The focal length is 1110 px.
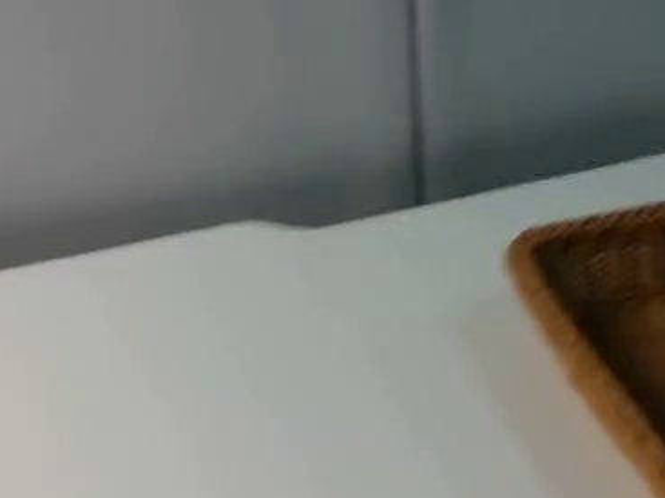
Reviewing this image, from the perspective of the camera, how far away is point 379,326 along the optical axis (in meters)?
0.717

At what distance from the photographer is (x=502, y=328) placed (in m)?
0.706

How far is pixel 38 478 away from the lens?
629 millimetres

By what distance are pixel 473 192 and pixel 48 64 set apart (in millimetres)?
355

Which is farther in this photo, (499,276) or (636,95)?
(636,95)

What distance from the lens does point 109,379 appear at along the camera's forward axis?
696mm

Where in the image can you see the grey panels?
(109, 55)

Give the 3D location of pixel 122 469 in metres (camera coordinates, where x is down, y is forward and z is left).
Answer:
(0.125, 0.630, 0.119)

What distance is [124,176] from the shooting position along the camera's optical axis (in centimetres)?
84.5

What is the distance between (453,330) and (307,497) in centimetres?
16.4

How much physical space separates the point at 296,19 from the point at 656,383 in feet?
1.178

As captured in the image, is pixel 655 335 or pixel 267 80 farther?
pixel 267 80

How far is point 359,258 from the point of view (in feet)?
2.570

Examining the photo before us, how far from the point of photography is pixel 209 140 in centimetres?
84.3

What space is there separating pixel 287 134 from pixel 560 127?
0.228 metres

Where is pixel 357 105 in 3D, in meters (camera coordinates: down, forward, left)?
(-0.109, 0.855, -0.019)

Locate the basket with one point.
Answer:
(597, 328)

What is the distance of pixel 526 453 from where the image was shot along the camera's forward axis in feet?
2.018

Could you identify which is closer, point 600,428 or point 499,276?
point 600,428
